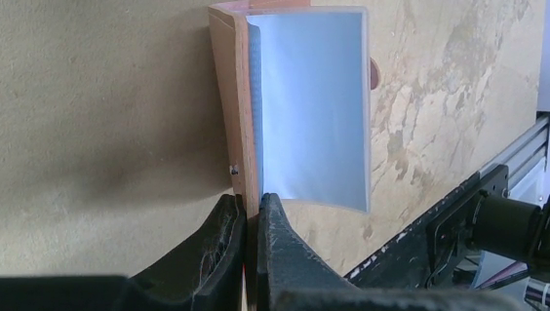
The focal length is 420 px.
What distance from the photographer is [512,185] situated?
57.1 cm

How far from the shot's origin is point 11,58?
14.7 cm

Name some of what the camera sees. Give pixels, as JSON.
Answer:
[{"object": "light blue card-sized sheet", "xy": [311, 104]}]

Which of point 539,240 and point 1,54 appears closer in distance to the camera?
point 1,54

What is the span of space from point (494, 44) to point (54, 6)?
459 millimetres

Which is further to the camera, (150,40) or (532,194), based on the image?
(532,194)

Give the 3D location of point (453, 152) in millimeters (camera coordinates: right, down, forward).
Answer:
(186, -3, 434)

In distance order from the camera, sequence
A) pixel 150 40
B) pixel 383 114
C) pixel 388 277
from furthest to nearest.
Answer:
pixel 388 277 > pixel 383 114 > pixel 150 40

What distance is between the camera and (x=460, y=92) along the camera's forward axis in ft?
1.37

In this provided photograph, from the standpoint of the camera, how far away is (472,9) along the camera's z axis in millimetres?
407

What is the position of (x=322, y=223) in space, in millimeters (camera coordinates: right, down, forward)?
(33, 47, 296)

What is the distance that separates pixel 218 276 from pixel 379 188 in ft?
0.92

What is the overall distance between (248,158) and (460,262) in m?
0.42

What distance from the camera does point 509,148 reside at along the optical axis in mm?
554

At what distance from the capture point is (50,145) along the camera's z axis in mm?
162

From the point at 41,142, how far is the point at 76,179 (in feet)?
0.07

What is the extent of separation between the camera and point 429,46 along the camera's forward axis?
0.36 metres

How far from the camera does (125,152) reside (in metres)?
0.18
